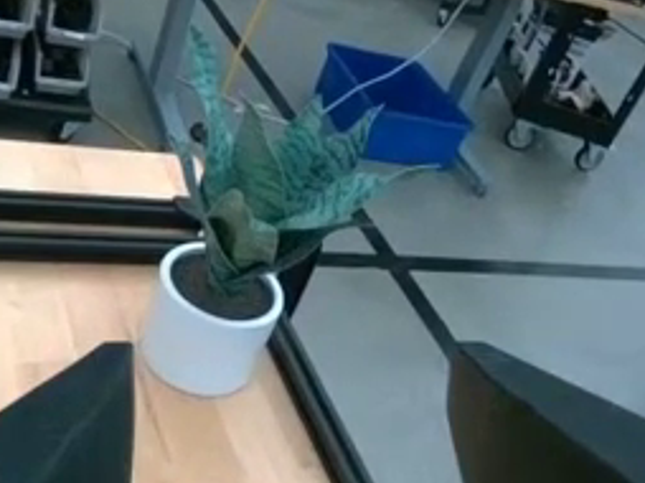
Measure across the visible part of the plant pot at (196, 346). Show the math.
True span ≈ 8.7 cm
Opposite edges: (153, 297), (260, 349)
Span in the image = sqrt((260 - 153)^2 + (349 - 297)^2) = 119 px
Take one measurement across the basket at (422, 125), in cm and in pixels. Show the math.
True span ≈ 57.6 cm
Opposite edges: (317, 91), (468, 129)
Span in the image = sqrt((468 - 317)^2 + (129 - 91)^2) = 156 px
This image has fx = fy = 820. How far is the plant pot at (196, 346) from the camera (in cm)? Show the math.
Depth = focal length * true span / span in the image = 820 * 8.7 / 119 = 59.9 cm
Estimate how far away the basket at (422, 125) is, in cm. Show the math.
Depth = focal length * true span / span in the image = 820 * 57.6 / 156 = 302.8 cm
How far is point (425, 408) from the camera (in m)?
1.954
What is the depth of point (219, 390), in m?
0.612
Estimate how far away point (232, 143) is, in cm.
53.5
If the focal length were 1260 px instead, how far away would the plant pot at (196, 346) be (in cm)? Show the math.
Depth = focal length * true span / span in the image = 1260 * 8.7 / 119 = 92.1 cm
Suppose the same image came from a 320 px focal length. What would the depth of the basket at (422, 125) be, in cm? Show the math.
Depth = focal length * true span / span in the image = 320 * 57.6 / 156 = 118.2 cm
